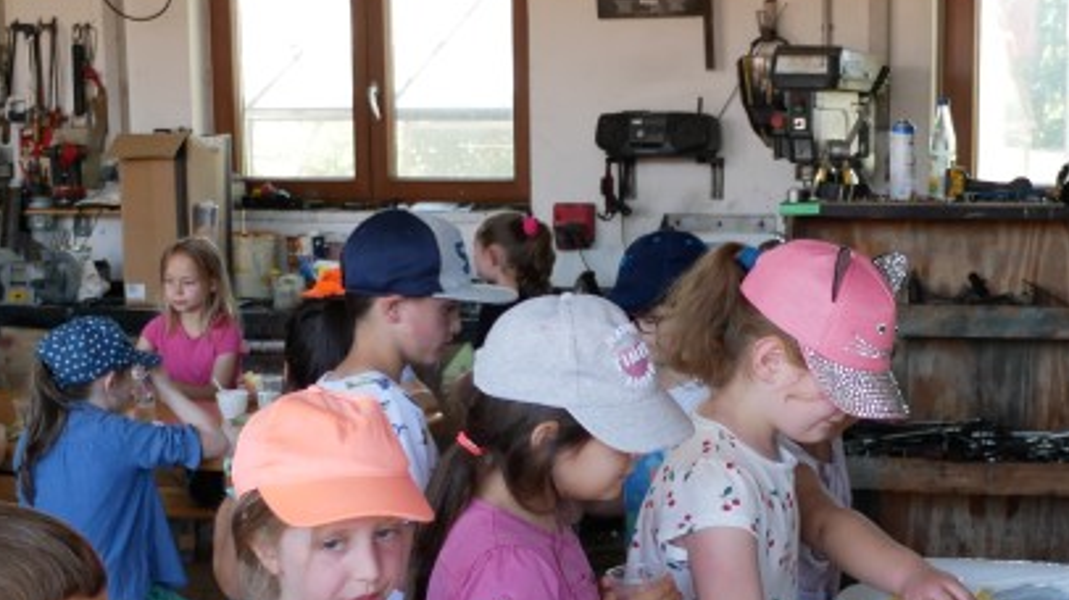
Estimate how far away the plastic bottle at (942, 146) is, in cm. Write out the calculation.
Edges: (941, 95), (941, 198)
Real span ≈ 36.5 cm
Span in pixels = 198 - 95 = 103 px
Focal length ≈ 1720 px
Depth = focal length · real span / span in pixels = 1720 · 36.5 / 103 = 609.5 cm
